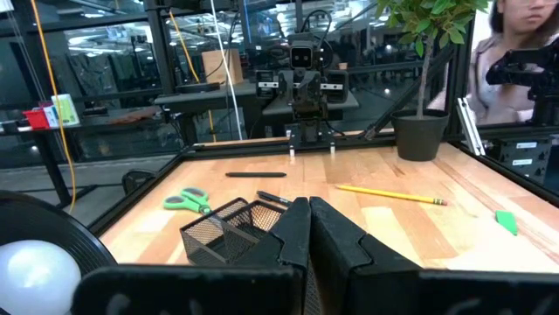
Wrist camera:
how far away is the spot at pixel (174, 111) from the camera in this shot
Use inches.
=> 45.2 in
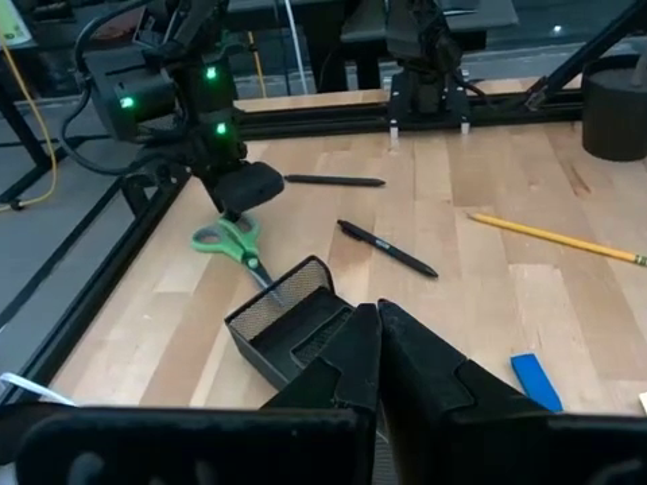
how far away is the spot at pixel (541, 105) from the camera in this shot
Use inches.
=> 25.4 in
